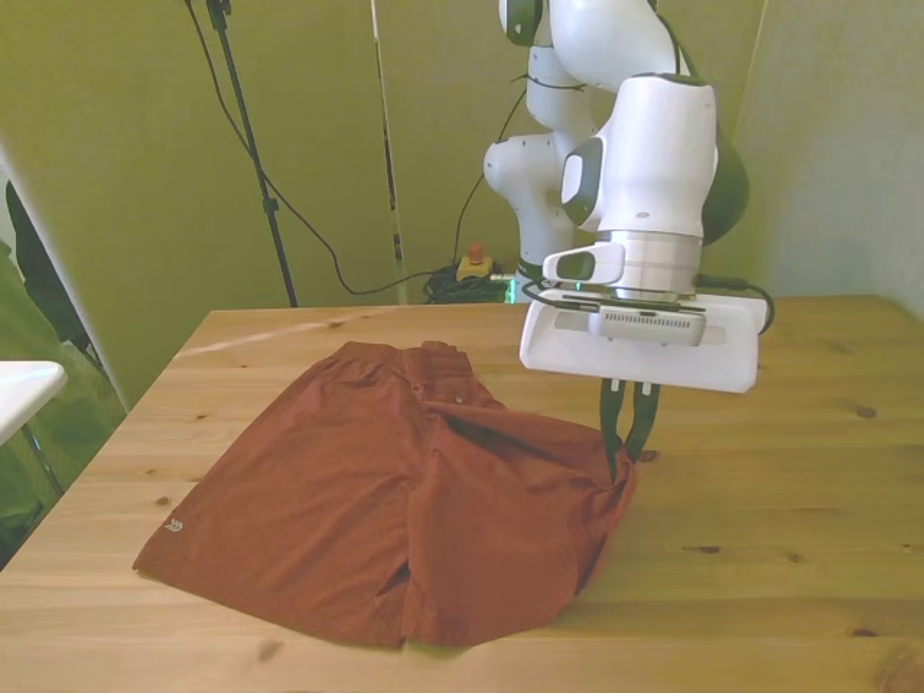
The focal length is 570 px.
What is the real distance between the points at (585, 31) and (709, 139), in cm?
25.2
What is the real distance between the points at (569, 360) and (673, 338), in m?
0.089
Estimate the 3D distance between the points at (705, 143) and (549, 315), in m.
0.182
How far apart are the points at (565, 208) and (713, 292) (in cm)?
15.7
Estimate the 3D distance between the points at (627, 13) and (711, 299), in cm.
33.8
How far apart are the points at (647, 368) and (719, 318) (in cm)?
7.1
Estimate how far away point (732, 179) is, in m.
0.531
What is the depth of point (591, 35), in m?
0.610
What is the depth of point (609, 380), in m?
0.501
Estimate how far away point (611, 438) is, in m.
0.508
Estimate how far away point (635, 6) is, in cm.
60.8
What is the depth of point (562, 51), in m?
0.640
